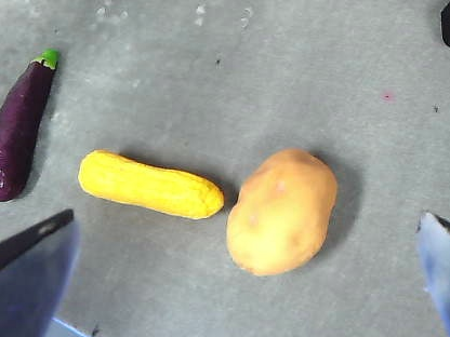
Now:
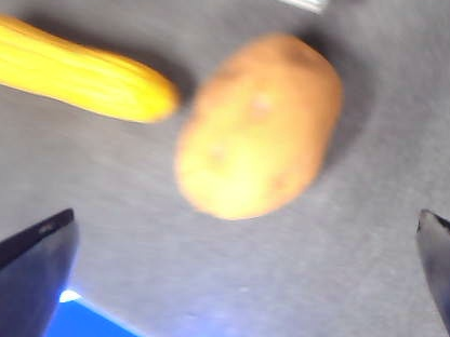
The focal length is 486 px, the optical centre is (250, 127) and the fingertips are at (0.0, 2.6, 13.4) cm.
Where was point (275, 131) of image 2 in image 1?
[290, 201]
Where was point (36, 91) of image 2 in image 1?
[128, 201]
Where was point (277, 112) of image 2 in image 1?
[291, 190]
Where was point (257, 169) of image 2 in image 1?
[280, 228]
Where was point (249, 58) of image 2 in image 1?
[272, 161]
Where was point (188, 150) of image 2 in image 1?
[234, 221]
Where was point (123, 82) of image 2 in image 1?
[190, 187]
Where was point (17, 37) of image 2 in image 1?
[119, 162]
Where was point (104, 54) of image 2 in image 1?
[177, 171]
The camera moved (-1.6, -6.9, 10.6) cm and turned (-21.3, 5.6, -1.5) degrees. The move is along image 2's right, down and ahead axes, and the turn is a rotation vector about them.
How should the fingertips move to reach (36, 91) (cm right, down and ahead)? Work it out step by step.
Match in image 1: (128, 201)
Lens distortion: small
Without the rotation = (128, 201) rotated by (21.3, -5.6, 1.5) degrees = (74, 13)
Parallax in y = 13 − 91 = -78 px
Pixels from centre = 13 − 127 = -114 px
Depth = (focal length × move down − pixels from centre × move ahead) / parallax = (486 × (-6.9) − (-114) × 10.6) / (-78) = (-3353.4 − (-1208.4)) / (-78) = -2145 / (-78) = 27.5 cm
Right of the camera = (x − centre x) × depth / focal length = (36 − 250) × 27.5 / 486 = -12.1 cm
Down from the camera = (y − centre y) × depth / focal length = (91 − 127) × 27.5 / 486 = -2.0 cm
From the fingertips = (right, down, depth) − fingertips = (-12.1, -2.0, 27.5) − (0.0, 2.6, 13.4) = (-12.1, -4.6, 14.1) cm
If I closed now, would that point be between the fingertips? no
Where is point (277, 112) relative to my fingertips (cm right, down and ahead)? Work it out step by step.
Match in image 1: (291, 190)
Lens distortion: small
Without the rotation = (291, 190) rotated by (21.3, -5.6, 1.5) degrees = (244, 7)
Parallax in y = 7 − 112 = -105 px
Pixels from centre = 7 − 127 = -120 px
Depth = (focal length × move down − pixels from centre × move ahead) / parallax = (486 × (-6.9) − (-120) × 10.6) / (-105) = (-3353.4 − (-1272)) / (-105) = -2081.4 / (-105) = 19.8 cm
Right of the camera = (x − centre x) × depth / focal length = (277 − 250) × 19.8 / 486 = 1.1 cm
Down from the camera = (y − centre y) × depth / focal length = (112 − 127) × 19.8 / 486 = -0.6 cm
From the fingertips = (right, down, depth) − fingertips = (1.1, -0.6, 19.8) − (0.0, 2.6, 13.4) = (1.1, -3.2, 6.4) cm
If I closed now, would that point be between the fingertips? no
